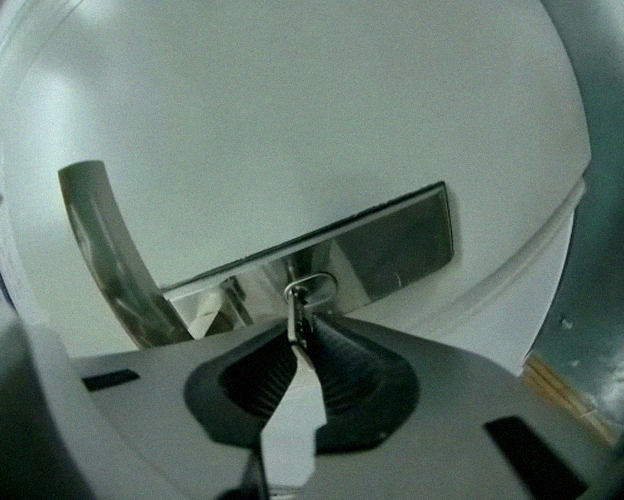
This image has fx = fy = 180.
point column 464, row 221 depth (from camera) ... 179 millimetres
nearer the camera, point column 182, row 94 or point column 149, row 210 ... point column 182, row 94
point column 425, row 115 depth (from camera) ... 136 millimetres
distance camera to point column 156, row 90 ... 99 millimetres
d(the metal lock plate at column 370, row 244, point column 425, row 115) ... 140 millimetres
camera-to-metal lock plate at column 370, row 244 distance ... 165 millimetres
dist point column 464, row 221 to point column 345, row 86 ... 193 millimetres
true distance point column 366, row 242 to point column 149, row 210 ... 208 millimetres
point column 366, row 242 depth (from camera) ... 164 millimetres
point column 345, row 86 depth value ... 122 millimetres
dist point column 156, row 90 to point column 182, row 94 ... 32 millimetres
